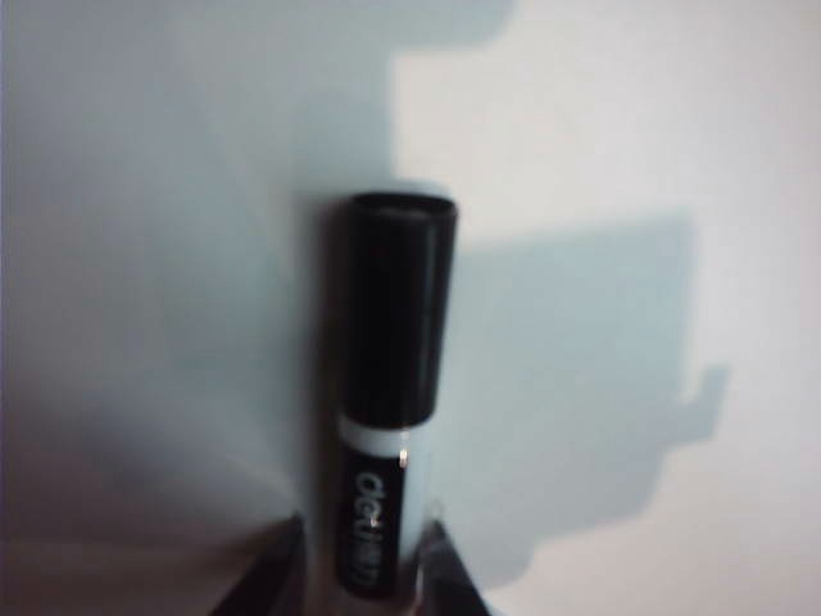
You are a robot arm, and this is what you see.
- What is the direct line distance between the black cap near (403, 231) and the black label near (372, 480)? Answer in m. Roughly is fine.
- Best guess: 0.04 m.
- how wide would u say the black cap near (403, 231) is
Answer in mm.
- I'd estimate 13 mm.
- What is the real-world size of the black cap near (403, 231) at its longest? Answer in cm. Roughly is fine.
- Estimated 3 cm.
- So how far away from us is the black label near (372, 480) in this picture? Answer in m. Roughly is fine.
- The camera is 0.09 m from the black label near (372, 480).
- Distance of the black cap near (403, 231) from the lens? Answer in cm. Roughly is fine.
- 7 cm from the camera.
